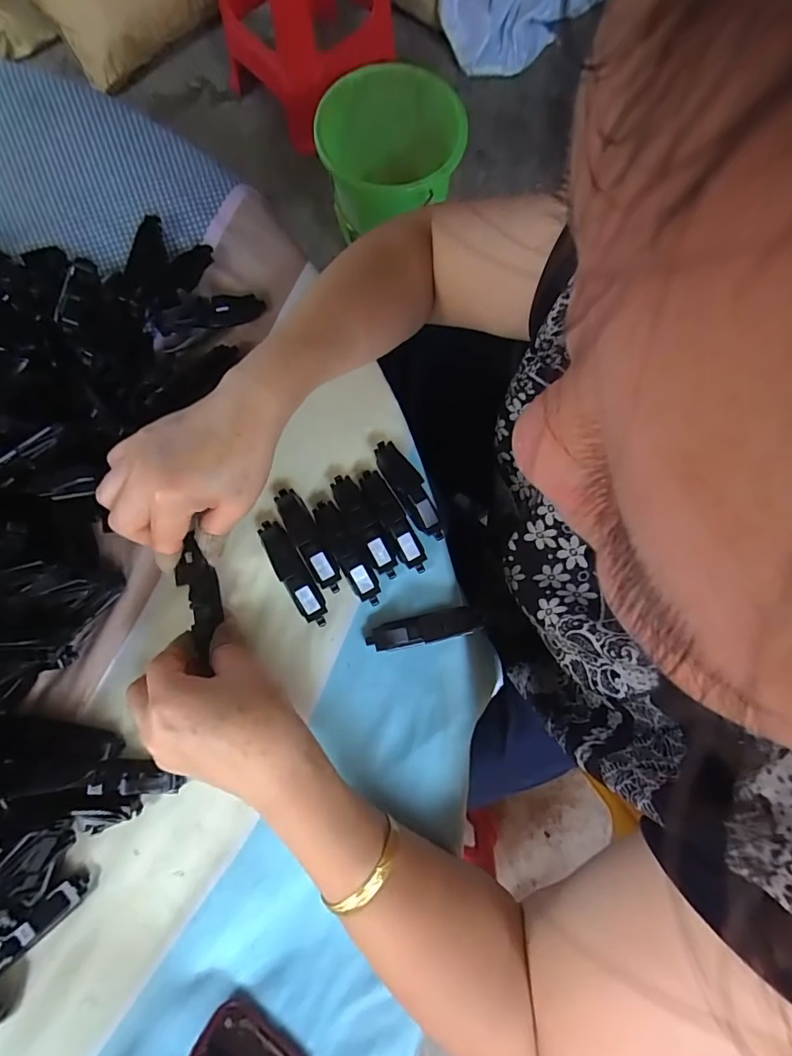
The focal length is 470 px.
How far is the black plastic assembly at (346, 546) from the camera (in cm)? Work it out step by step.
Edge pixels: (316, 504), (378, 600)
Physical span ≈ 8.0 cm
Span in pixels = √((378 - 316)² + (600 - 504)²) = 114 px
Depth = focal length × physical span / span in pixels = 470 × 8.0 / 114 = 33.0 cm
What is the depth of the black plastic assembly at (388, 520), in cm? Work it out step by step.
Edge pixels: (363, 471), (423, 569)
Physical span ≈ 8.1 cm
Span in pixels = √((423 - 363)² + (569 - 471)²) = 115 px
Depth = focal length × physical span / span in pixels = 470 × 8.1 / 115 = 33.1 cm
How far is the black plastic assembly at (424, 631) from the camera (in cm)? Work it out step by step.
Edge pixels: (365, 643), (479, 616)
Physical span ≈ 8.0 cm
Span in pixels = √((479 - 365)² + (643 - 616)²) = 117 px
Depth = focal length × physical span / span in pixels = 470 × 8.0 / 117 = 32.1 cm
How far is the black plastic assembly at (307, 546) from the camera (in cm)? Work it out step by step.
Edge pixels: (281, 488), (333, 591)
Physical span ≈ 8.1 cm
Span in pixels = √((333 - 281)² + (591 - 488)²) = 115 px
Depth = focal length × physical span / span in pixels = 470 × 8.1 / 115 = 33.1 cm
